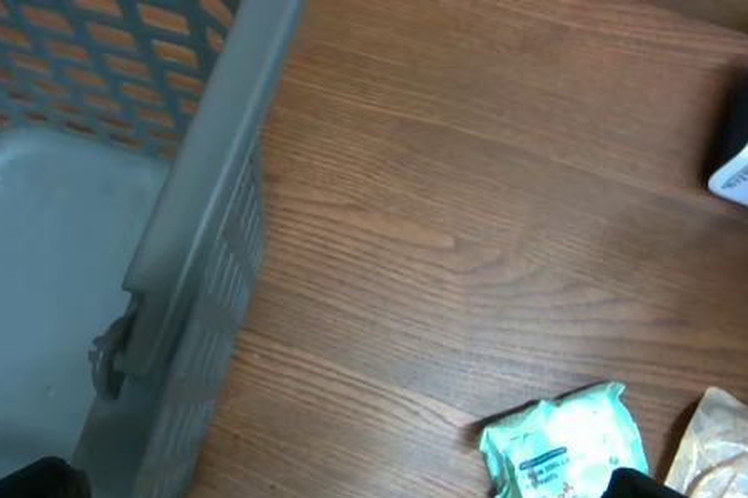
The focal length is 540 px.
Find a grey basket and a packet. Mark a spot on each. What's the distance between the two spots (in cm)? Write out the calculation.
Grey basket: pixel (30, 127), depth ≈ 39.8 cm
Packet: pixel (557, 447), depth ≈ 36.6 cm
Gap in the image plane ≈ 44.0 cm
Depth gap = 39.8 - 36.6 = 3.2 cm
Straight-line distance = √(gap in the image plane² + depth gap²) = √(44.0² + 3.2²) = 44.1 cm
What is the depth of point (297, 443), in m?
0.391
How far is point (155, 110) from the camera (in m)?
0.328
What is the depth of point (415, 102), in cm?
43.7
